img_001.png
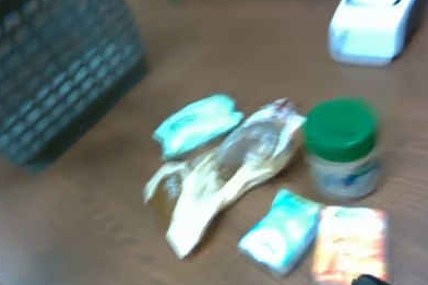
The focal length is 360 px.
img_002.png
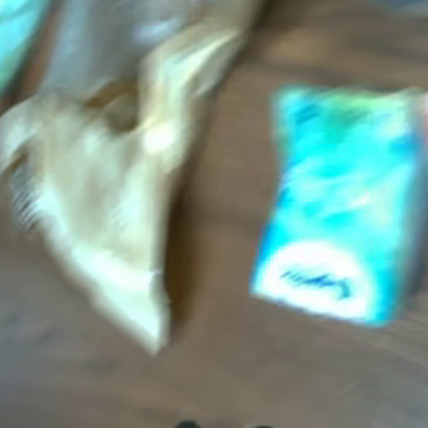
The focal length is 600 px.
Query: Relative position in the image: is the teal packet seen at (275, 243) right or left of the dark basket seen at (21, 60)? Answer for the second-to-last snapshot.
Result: Right
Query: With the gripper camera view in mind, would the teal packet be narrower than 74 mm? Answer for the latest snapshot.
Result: Yep
